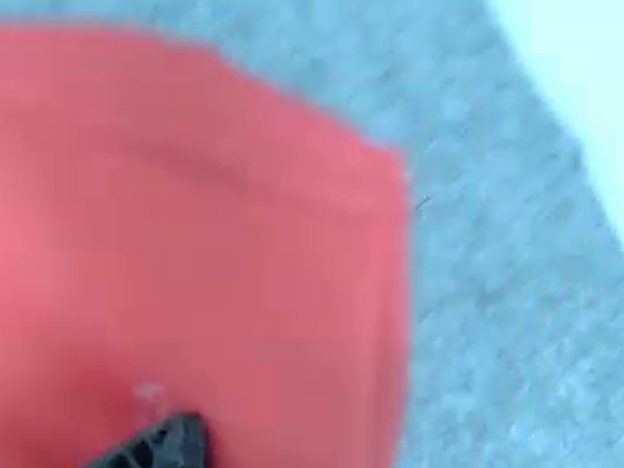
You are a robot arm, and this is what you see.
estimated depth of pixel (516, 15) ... 37.2 centimetres.
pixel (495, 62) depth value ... 36.2 centimetres.
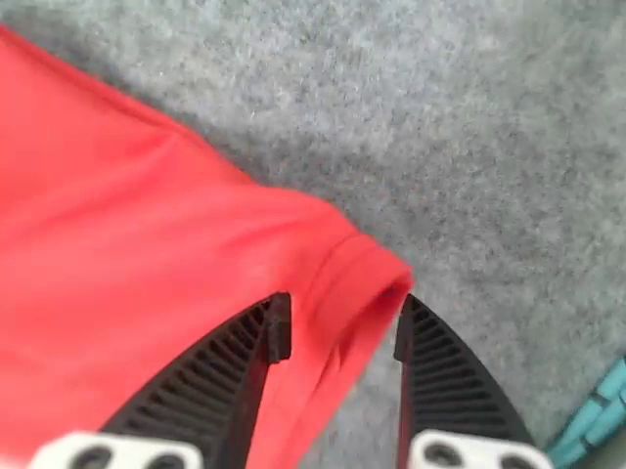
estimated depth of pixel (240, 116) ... 16.3 centimetres.
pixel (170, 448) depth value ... 7.2 centimetres.
